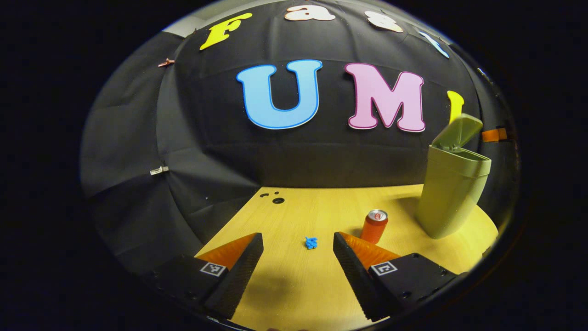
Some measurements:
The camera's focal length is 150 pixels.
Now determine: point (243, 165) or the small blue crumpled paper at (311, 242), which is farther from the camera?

point (243, 165)

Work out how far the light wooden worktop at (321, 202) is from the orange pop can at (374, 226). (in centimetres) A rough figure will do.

~30 cm

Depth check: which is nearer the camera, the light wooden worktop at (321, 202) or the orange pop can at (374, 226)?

the orange pop can

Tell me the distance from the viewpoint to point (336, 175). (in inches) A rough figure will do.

~25 in

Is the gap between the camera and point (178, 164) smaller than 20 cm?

no

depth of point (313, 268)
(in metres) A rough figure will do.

~0.28 m

